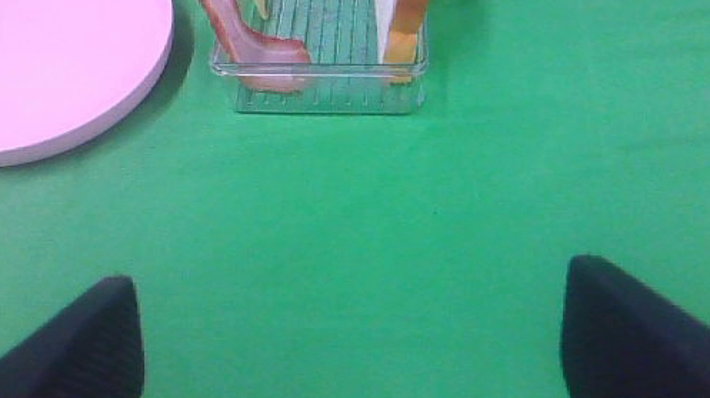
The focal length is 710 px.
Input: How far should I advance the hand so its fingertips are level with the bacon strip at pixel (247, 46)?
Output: 14.2 inches
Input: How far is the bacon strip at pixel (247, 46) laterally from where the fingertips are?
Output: left: 2.2 inches
